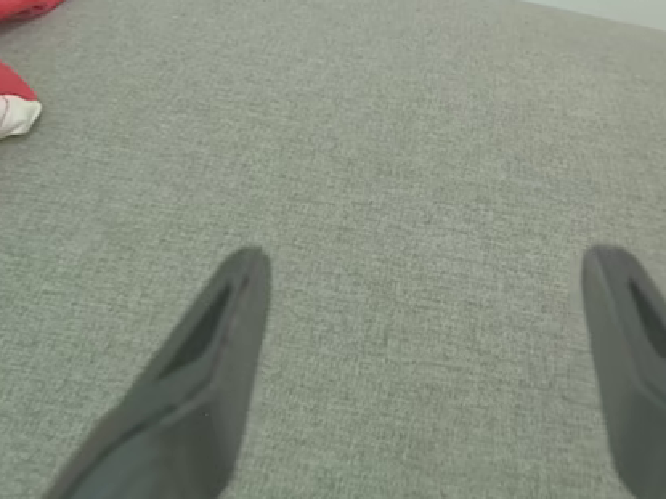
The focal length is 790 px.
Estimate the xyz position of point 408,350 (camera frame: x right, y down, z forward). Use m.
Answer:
(0.022, 0.029, 0.218)

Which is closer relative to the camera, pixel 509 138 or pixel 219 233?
pixel 219 233

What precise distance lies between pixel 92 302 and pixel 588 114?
0.216 metres

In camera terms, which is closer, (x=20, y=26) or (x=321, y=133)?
(x=321, y=133)

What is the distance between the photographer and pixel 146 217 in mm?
250

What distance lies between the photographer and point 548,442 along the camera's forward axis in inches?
7.88

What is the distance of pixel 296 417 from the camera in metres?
0.201

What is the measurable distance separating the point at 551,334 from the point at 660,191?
0.094m

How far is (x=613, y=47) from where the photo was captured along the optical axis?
401 mm

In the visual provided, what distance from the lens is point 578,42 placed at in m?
0.403

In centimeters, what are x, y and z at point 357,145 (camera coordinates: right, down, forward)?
(1.0, -3.9, 28.8)

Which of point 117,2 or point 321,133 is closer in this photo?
point 321,133

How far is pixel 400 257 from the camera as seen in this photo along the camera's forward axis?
0.799ft

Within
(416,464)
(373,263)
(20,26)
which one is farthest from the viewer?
(20,26)

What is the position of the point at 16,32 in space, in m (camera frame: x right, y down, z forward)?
(-0.131, -0.091, 0.337)

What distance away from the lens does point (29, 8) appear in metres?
0.344

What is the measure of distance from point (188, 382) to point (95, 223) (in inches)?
6.88

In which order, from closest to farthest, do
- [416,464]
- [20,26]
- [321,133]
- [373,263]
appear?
[416,464], [373,263], [321,133], [20,26]

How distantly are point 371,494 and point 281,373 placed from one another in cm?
4.2

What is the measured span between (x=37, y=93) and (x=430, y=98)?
0.152 meters

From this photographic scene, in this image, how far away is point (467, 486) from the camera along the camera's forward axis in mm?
191

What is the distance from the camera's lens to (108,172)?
26.4cm

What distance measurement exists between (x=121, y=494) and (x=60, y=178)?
20.5 centimetres
